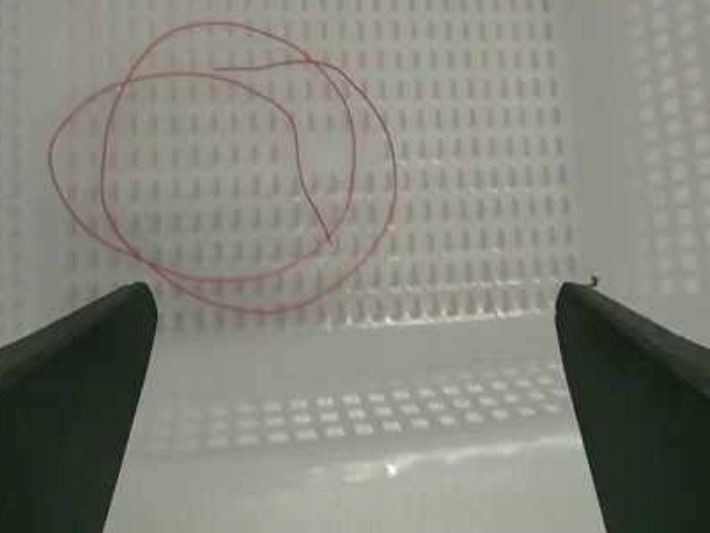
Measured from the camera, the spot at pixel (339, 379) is 0.342m away.
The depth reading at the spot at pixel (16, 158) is 0.305m.
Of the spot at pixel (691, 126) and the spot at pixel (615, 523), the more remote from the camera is the spot at pixel (691, 126).
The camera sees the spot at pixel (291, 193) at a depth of 0.342m.
